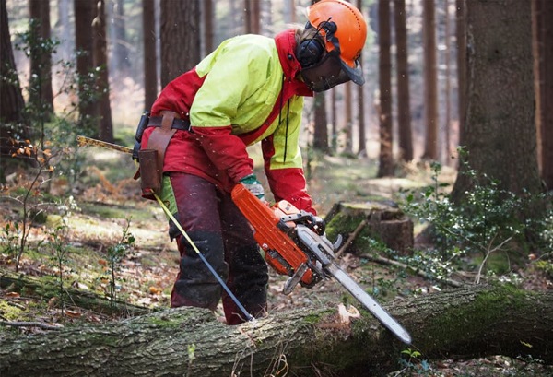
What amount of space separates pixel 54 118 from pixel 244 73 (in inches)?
301

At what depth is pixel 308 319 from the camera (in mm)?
3393

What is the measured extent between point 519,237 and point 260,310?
373cm

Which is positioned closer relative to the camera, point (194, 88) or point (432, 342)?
point (432, 342)

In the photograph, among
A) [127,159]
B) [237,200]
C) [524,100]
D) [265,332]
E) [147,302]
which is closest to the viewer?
[265,332]

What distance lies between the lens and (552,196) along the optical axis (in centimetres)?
745

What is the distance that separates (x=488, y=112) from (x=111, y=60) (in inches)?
1732

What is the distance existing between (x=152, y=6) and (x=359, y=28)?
13.4 metres

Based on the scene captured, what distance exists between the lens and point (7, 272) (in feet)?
15.6

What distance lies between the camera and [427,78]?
2158cm

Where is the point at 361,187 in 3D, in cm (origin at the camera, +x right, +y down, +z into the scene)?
(186, -2, 1502)

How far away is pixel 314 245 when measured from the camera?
12.3 ft

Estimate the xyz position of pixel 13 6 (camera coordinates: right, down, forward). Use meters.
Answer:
(-13.16, -9.08, 34.47)

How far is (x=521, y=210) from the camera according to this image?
7.40 metres

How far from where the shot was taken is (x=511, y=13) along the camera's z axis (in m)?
7.55

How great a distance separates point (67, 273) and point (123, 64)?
43293 millimetres

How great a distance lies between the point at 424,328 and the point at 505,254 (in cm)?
392

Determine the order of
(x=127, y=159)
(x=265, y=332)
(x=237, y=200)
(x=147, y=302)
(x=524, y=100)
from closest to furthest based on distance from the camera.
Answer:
(x=265, y=332) < (x=237, y=200) < (x=147, y=302) < (x=524, y=100) < (x=127, y=159)

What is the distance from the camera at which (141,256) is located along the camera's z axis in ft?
21.6

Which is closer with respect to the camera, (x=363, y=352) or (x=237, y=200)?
(x=363, y=352)

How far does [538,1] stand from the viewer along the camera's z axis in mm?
16016

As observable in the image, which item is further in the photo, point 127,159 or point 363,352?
point 127,159

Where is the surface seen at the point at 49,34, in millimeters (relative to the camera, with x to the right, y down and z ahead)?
(-5554, -3763, 16844)
